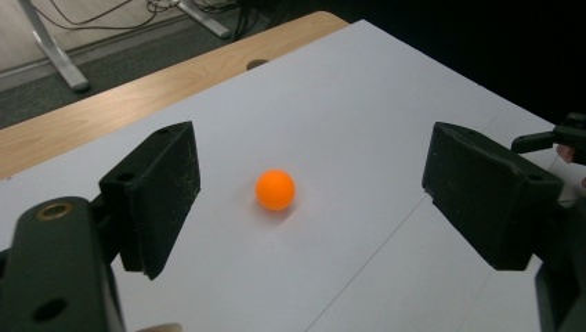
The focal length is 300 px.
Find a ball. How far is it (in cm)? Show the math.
Position in the image: (275, 188)
Opposite edges: (254, 190), (295, 190)
Size in pixels = 295 - 254 = 41 px
Real size ~ 3.9 cm
Distance from the camera = focal length * real size / size in pixels = 300 * 3.9 / 41 = 28.5 cm
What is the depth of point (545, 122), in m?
0.461
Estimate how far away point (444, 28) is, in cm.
99.2
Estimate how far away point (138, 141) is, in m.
0.344
